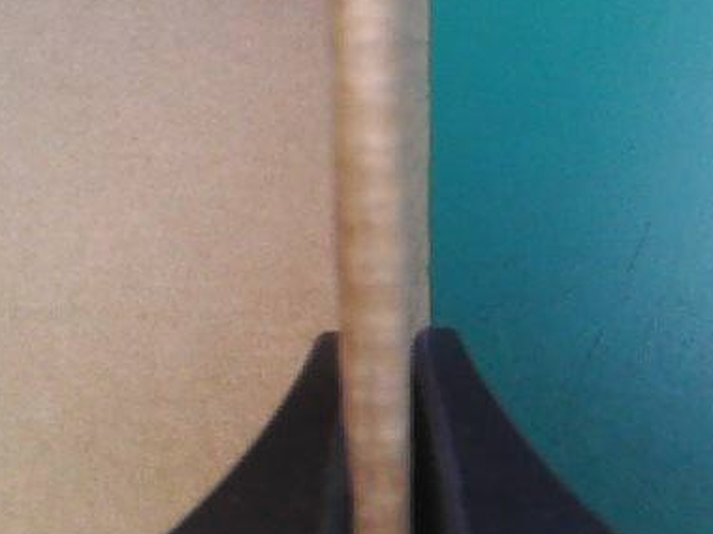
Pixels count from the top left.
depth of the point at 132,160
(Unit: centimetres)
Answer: approx. 17.0 cm
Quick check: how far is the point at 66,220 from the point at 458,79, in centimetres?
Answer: approx. 34.7 cm
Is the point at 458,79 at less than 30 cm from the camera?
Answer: no
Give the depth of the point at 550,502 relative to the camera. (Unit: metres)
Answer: approx. 0.083 m
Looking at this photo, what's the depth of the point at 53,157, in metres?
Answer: approx. 0.171 m
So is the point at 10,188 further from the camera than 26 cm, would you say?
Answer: no
